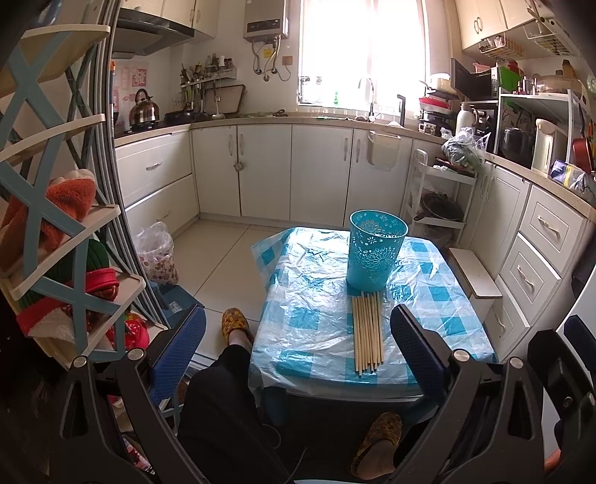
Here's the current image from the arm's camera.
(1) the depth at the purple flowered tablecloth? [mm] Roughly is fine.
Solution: not visible
(2) Where in the image can you see the pale wooden chopsticks?
Solution: (366,331)
(3) At which pixel can you see the perforated teal plastic basket, and how far away, in mm?
Solution: (376,256), 444 millimetres
